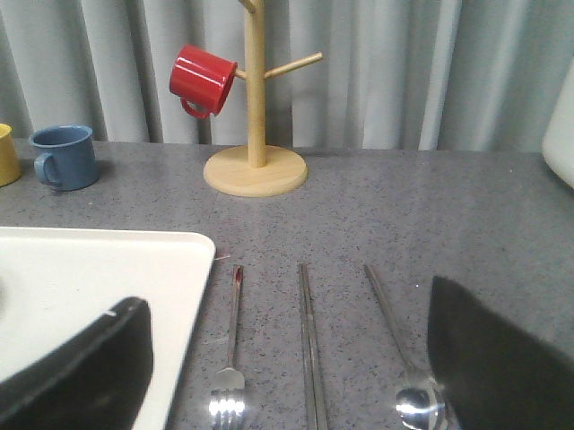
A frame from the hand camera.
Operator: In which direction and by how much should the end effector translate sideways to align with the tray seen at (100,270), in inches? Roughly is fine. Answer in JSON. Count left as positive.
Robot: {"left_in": 7}
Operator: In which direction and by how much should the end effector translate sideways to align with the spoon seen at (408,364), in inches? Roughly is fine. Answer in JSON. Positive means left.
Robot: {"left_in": -4}
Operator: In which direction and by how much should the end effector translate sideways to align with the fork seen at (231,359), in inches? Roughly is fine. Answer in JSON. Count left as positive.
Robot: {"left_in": 2}
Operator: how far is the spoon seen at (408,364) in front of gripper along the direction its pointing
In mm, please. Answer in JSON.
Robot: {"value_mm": 188}
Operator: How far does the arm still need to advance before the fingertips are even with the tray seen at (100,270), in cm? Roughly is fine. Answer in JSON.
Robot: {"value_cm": 29}
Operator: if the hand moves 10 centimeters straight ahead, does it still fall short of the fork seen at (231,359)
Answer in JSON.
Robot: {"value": true}
